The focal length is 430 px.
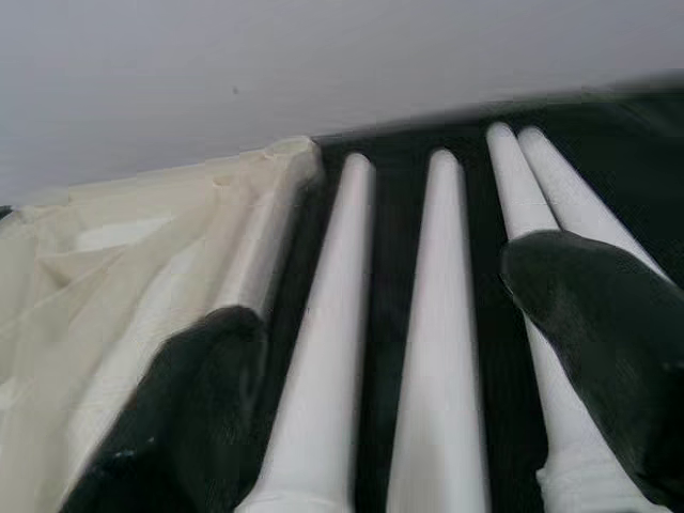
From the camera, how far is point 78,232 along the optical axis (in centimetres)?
40.3

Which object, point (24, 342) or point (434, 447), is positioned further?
point (24, 342)

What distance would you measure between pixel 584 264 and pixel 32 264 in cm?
39.1

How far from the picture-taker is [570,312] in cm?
7.5

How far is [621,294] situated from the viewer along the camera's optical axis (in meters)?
0.066

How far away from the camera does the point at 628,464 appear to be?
0.214ft

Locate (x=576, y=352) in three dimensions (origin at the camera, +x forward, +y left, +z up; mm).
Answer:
(76, -41, -18)

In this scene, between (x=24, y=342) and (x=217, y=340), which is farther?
(x=24, y=342)

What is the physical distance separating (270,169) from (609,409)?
0.361 m

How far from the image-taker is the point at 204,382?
0.068m

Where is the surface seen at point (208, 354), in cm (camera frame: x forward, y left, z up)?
(7.0, 2.2, -1.7)

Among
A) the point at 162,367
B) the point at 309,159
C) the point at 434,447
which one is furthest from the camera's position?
the point at 309,159

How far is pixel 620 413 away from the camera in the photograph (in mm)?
66

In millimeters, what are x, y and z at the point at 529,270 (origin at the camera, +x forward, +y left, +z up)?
(85, -37, -4)

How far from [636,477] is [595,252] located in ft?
0.133

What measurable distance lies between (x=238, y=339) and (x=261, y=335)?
0.047ft

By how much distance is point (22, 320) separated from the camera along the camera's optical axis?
0.281 metres

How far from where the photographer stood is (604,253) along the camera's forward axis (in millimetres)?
84

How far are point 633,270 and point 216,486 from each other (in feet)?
0.259

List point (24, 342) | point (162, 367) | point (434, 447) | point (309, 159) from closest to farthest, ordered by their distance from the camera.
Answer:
1. point (162, 367)
2. point (434, 447)
3. point (24, 342)
4. point (309, 159)

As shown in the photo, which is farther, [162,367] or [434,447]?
[434,447]

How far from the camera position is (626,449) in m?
0.065
